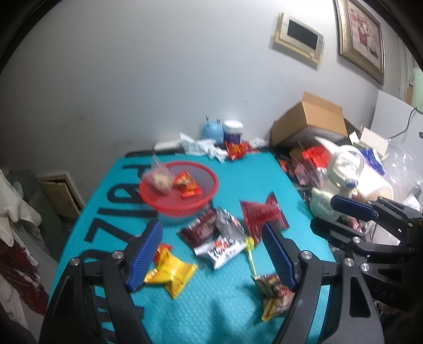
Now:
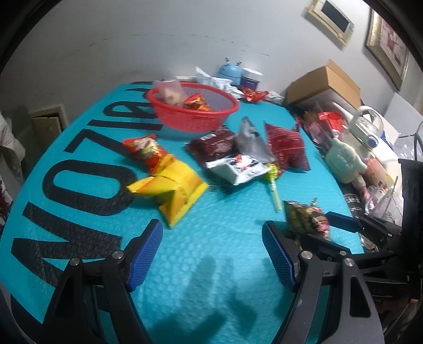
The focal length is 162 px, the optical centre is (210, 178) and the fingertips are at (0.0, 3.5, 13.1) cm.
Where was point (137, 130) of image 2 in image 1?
[139, 218]
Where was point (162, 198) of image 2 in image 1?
[165, 283]
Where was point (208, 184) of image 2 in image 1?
[197, 265]
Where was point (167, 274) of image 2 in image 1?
[176, 327]
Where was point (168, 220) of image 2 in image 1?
[171, 294]
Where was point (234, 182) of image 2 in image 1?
[213, 265]
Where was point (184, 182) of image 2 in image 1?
[178, 273]
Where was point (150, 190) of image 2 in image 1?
[156, 280]
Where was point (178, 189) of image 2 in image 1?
[174, 278]
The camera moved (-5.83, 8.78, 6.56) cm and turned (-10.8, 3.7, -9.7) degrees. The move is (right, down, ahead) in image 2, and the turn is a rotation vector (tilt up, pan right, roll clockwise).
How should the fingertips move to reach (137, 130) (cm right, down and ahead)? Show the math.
In image 1: (139, 218)
Lens distortion: too large to triangulate
Depth by eye ≈ 27.2 cm
Right of the camera ≈ -13.6 cm
Down from the camera ≈ -8.9 cm
From the fingertips = (right, down, depth) − fingertips = (-13.6, -8.9, 27.2) − (0.0, 3.5, 13.1) = (-13.6, -12.4, 14.1) cm
If I closed now, would that point be between the fingertips? no
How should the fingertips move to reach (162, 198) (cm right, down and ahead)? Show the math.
In image 1: (165, 283)
Lens distortion: too large to triangulate
Depth by eye ≈ 16.7 cm
Right of the camera ≈ -5.1 cm
Down from the camera ≈ 2.1 cm
From the fingertips = (right, down, depth) − fingertips = (-5.1, 2.1, 16.7) − (0.0, 3.5, 13.1) = (-5.1, -1.4, 3.6) cm
If I closed now, would that point be between the fingertips? no
